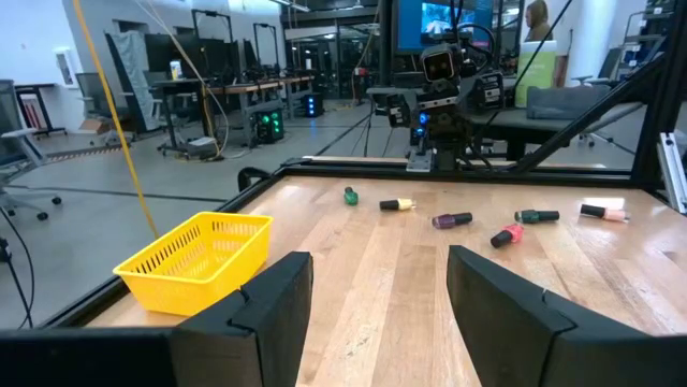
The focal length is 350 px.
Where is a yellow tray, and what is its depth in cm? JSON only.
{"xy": [206, 257], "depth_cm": 46.4}
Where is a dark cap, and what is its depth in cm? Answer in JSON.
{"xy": [501, 238], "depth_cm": 46.4}
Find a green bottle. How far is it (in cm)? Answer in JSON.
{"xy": [349, 194], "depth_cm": 64.4}
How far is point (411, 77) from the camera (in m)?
1.27
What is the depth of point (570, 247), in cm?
46.1
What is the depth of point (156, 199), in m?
3.10
